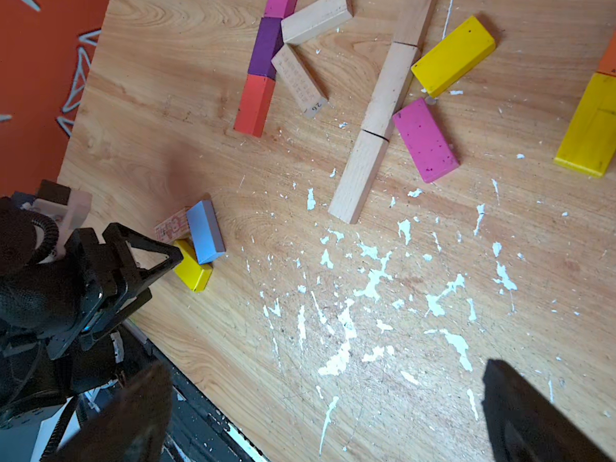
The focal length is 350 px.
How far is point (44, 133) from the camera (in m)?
0.587
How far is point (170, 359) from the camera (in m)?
0.413
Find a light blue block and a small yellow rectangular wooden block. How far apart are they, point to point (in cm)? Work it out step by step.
Light blue block: at (205, 232), depth ≈ 38.7 cm
Small yellow rectangular wooden block: at (195, 273), depth ≈ 38.8 cm
Offset in the image plane ≈ 4.4 cm
Depth offset = 38.8 - 38.7 = 0.1 cm
Distance = √(offset in the image plane² + depth offset²) = √(4.4² + 0.1²) = 4.4 cm
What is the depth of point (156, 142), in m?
0.472
